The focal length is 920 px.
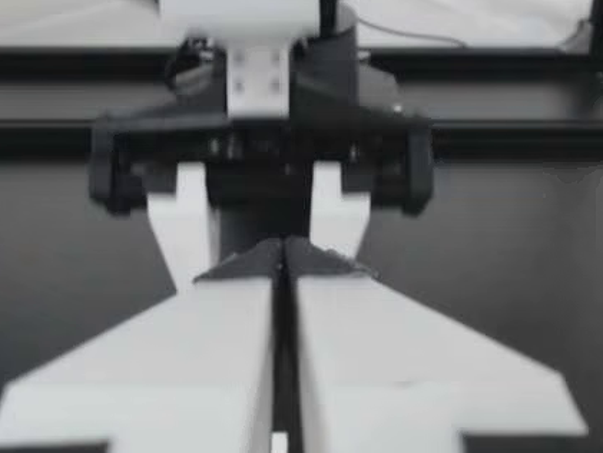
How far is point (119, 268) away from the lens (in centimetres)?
62.0

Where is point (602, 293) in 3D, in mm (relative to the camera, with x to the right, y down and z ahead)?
(195, 43, 594)

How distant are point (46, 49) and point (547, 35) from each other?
1.710 ft

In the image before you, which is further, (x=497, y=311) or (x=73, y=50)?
(x=73, y=50)

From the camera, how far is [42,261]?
2.058 feet

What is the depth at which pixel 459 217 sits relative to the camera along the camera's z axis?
0.673m

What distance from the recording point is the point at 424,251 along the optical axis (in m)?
0.635

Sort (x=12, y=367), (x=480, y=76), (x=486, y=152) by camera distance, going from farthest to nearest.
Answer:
(x=480, y=76) > (x=486, y=152) > (x=12, y=367)

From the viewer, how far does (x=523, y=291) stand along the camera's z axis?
0.596m

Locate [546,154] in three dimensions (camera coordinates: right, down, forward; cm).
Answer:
(20.2, -6.0, 75.4)

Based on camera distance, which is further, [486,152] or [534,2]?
[534,2]

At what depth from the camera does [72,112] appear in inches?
32.54

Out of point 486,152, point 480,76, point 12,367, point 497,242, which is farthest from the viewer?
point 480,76

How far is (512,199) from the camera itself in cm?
69.4

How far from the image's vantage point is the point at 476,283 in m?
0.604

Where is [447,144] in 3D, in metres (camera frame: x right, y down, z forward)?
(0.123, -0.069, 0.768)

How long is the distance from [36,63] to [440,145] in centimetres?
41.7

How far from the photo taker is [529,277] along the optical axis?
609mm

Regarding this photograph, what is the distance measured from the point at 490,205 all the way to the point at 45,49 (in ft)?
1.588

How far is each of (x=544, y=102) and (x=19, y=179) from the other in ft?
1.535

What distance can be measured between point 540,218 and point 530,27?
0.383m

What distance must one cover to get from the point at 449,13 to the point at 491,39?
0.250 ft

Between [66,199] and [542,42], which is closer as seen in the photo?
[66,199]
